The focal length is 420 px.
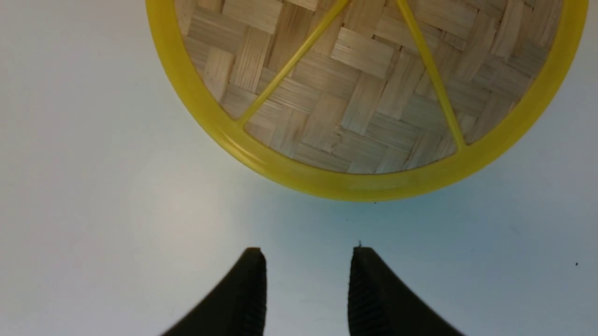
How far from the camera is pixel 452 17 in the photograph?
198 millimetres

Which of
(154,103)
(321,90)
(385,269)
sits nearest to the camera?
(385,269)

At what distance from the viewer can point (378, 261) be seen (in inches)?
4.18

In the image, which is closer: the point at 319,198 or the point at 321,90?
the point at 321,90

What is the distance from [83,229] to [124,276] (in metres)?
0.033

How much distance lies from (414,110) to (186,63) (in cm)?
11.5

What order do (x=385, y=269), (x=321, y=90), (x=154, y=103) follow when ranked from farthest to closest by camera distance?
(x=154, y=103) > (x=321, y=90) > (x=385, y=269)

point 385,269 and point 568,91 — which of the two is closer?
point 385,269

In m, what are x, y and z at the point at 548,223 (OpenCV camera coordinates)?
(0.138, 0.028, 0.237)

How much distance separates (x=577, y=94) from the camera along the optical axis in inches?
9.14

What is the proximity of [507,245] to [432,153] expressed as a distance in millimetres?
75

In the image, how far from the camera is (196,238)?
0.232 m

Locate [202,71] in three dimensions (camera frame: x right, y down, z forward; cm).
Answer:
(-4.9, -5.1, 21.0)

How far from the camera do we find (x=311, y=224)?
0.767 feet

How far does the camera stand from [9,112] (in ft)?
0.734

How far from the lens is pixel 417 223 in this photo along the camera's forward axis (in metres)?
0.235

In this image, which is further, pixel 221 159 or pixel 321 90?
pixel 221 159

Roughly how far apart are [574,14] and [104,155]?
25.2cm

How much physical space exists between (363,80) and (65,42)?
0.157 meters

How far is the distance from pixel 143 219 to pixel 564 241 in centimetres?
23.4

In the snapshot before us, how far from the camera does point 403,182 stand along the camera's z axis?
217mm

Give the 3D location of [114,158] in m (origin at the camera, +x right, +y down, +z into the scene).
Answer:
(-0.100, -0.008, 0.227)

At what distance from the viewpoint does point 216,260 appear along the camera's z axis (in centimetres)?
23.4
